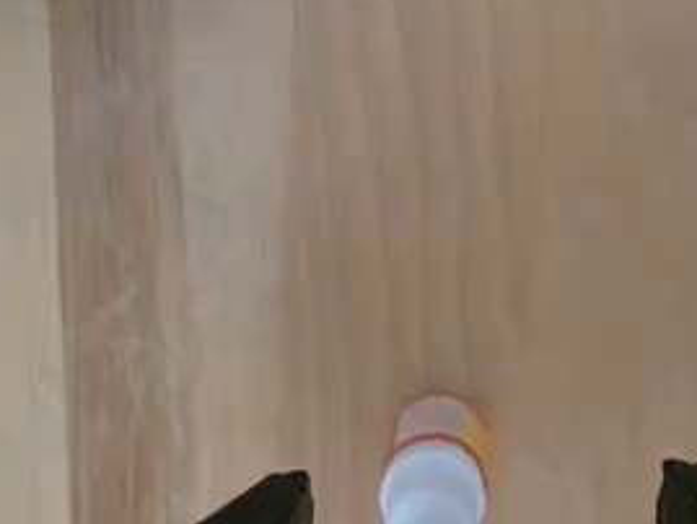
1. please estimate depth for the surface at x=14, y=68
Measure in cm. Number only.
16.7
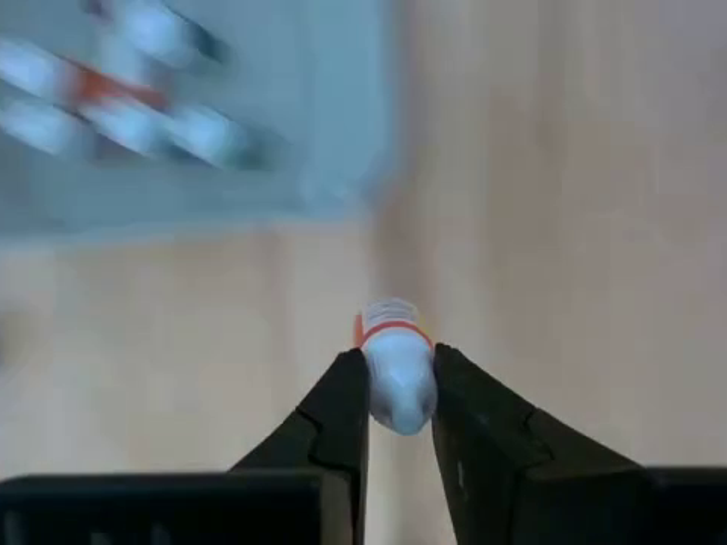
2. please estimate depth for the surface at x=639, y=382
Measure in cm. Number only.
19.4
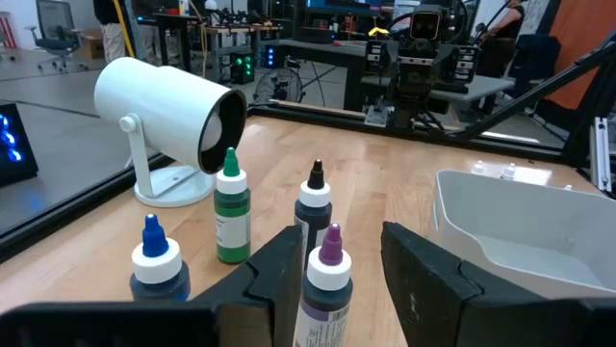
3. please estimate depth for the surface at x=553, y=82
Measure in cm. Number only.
62.7
